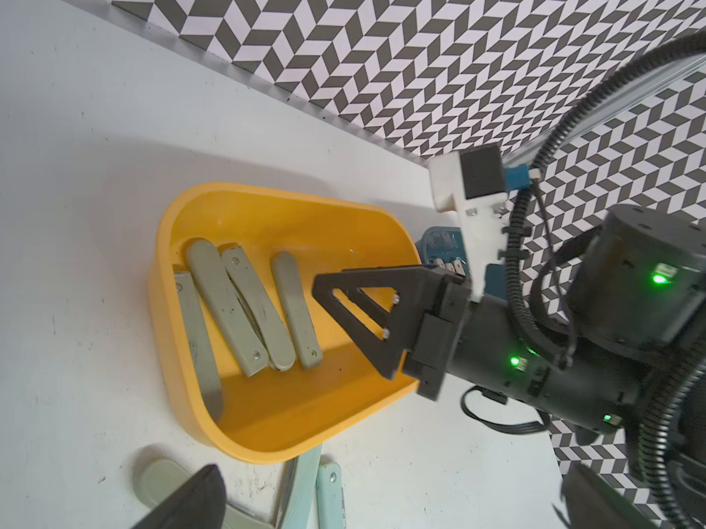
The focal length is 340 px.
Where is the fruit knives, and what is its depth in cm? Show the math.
Position in the image: (226, 312)
Endpoints: (194, 242), (257, 371)
Size in the image = √((257 − 194)² + (371 − 242)²) = 144 px
Real size ≈ 10.4 cm
Distance = focal length × real size / size in the image = 340 × 10.4 / 144 = 24.6 cm
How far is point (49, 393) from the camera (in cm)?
18.6
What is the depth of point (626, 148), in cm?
63.8
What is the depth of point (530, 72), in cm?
52.0
